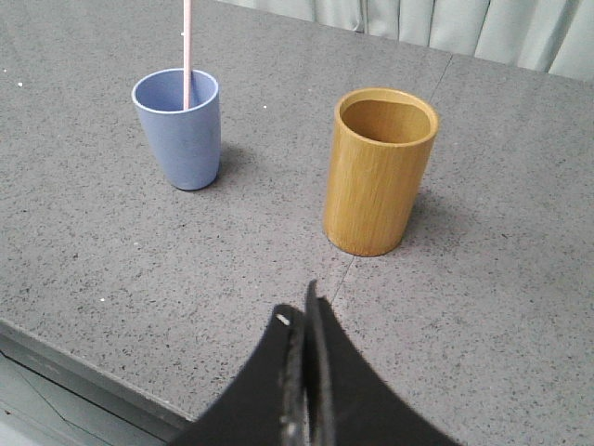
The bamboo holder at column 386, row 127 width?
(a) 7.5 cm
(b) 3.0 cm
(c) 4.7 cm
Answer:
a
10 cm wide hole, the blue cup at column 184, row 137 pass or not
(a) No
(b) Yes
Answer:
b
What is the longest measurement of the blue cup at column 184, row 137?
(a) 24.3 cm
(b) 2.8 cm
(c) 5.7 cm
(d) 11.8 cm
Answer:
d
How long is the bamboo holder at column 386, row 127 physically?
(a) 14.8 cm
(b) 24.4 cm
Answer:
a
